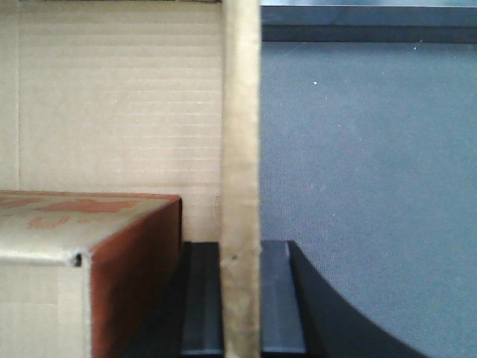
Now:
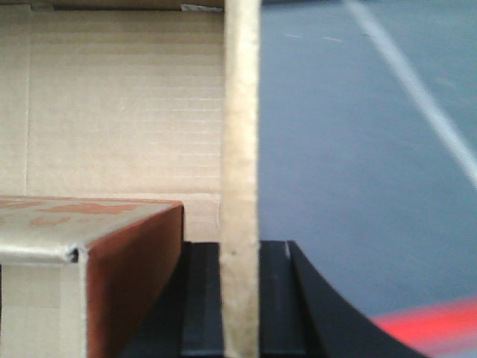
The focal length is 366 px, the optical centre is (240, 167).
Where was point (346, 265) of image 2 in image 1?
[341, 220]
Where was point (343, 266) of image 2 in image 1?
[337, 220]
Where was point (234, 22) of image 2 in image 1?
moved
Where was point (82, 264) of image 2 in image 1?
moved
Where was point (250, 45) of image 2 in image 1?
moved
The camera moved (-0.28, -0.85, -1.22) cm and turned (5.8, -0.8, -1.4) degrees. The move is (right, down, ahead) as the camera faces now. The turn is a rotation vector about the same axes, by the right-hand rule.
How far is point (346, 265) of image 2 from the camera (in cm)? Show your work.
Same point in image 1: (341, 220)
Lens distortion: small
Without the rotation = (341, 220) rotated by (-5.8, 0.8, 1.4) degrees = (347, 261)
Parallax in y = 261 - 265 = -4 px, too small to triangulate
Depth by eye ≈ 51.2 cm
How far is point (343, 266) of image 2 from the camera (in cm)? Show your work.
Same point in image 1: (337, 220)
Lens distortion: small
Without the rotation = (337, 220) rotated by (-5.8, 0.8, 1.4) degrees = (343, 261)
Parallax in y = 261 - 266 = -5 px, too small to triangulate
Depth by eye ≈ 51.4 cm
